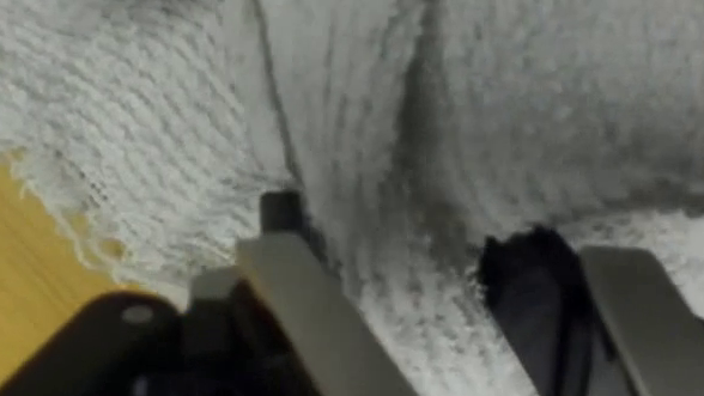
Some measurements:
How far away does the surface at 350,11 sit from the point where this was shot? 14.2 cm.
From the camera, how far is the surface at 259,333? 11.7 cm.
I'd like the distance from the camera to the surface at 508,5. 14.3 cm.
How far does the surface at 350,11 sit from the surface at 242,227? 5.2 cm.
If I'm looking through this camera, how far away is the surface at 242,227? 17.2 cm.
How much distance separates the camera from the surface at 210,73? 15.8 cm.
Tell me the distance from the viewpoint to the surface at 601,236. 16.4 cm.
